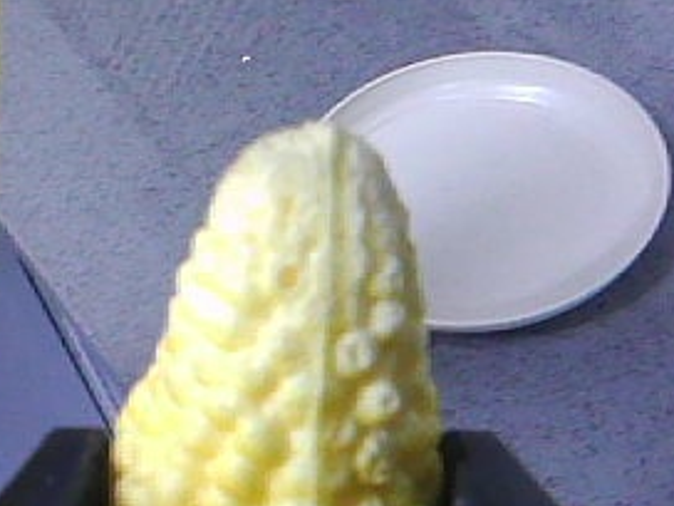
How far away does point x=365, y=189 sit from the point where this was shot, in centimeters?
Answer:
around 11.2 cm
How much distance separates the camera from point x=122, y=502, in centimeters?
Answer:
around 10.2 cm
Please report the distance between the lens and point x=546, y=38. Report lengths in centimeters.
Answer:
around 75.3 cm
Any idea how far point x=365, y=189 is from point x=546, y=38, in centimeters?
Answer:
around 66.5 cm
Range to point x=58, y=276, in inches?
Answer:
around 27.4 in
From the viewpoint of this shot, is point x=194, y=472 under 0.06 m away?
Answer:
nope
